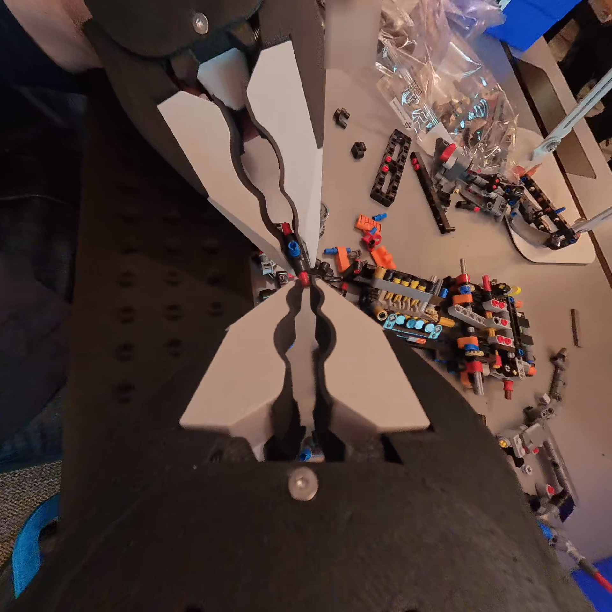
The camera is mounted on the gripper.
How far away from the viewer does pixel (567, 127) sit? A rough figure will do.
The camera is 0.35 m from pixel (567, 127).
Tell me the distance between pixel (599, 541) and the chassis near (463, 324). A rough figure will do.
Looks like 0.23 m.
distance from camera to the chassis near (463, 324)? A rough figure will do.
The camera is 0.24 m from the chassis near (463, 324).
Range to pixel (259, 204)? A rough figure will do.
Somewhere near 0.13 m.
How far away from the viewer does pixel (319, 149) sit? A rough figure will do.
0.13 m, roughly.
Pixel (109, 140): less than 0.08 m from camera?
No.
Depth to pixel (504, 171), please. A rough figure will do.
It's 0.31 m away.
